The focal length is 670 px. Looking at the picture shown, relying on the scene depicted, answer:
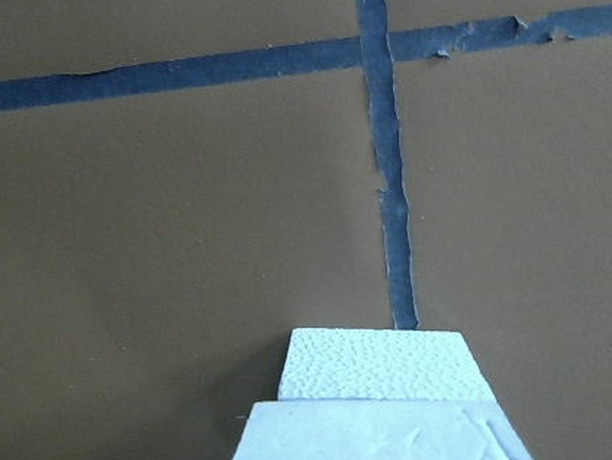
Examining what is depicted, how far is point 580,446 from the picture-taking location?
0.245m

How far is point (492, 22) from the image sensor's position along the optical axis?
221 millimetres

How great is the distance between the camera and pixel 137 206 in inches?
9.29

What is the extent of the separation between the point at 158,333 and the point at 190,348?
13 millimetres

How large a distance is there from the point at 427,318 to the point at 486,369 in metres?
0.029

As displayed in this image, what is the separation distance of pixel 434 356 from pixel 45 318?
13.7 centimetres

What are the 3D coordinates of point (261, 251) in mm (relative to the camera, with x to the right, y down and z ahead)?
(-15, 8, 237)

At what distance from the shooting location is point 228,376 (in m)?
0.245

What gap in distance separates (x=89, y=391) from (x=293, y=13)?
15.1cm

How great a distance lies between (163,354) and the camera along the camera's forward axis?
245 millimetres

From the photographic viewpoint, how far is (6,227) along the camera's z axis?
239 millimetres

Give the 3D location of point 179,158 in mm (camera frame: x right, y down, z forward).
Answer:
(-43, -24, 233)

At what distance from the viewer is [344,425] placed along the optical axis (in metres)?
0.151

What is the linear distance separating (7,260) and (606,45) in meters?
0.218

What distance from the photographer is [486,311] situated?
23.8cm

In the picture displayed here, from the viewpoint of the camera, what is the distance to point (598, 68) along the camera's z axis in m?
0.222

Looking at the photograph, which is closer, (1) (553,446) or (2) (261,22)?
(2) (261,22)

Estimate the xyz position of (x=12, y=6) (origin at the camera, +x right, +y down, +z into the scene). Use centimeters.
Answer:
(-9.7, -7.4, 22.6)
